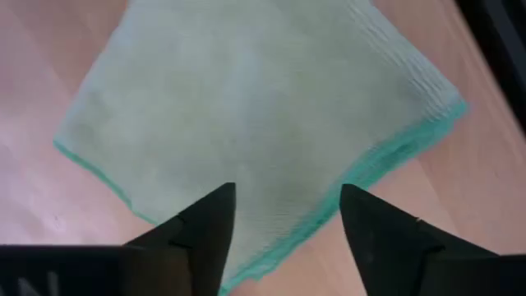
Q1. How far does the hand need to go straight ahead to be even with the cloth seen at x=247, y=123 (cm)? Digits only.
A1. 8

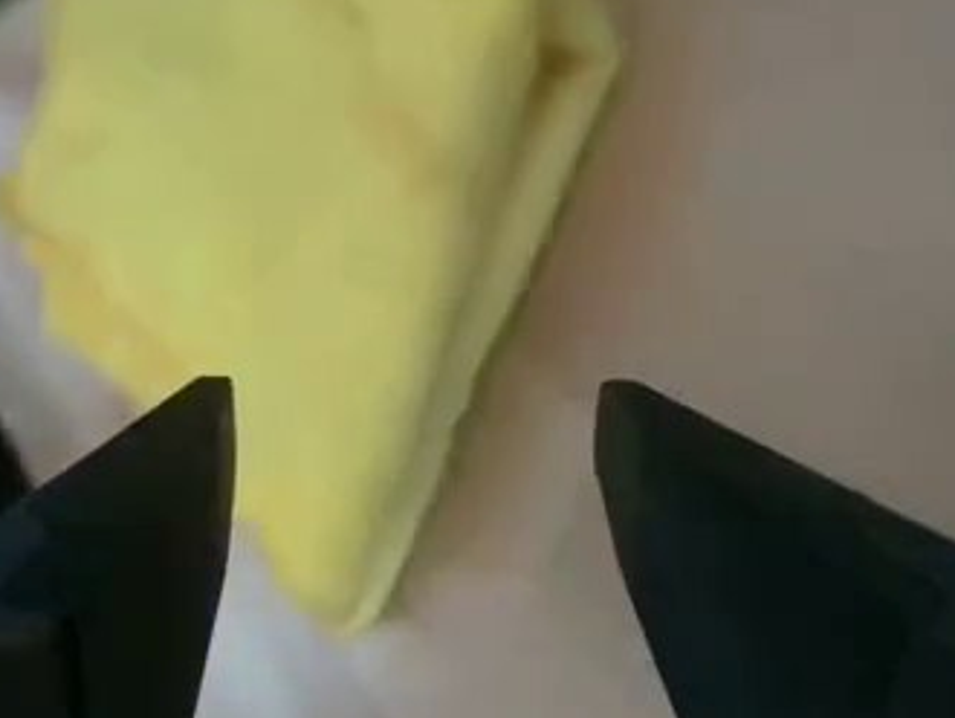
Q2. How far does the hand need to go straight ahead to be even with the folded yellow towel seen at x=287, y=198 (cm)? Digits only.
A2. 9

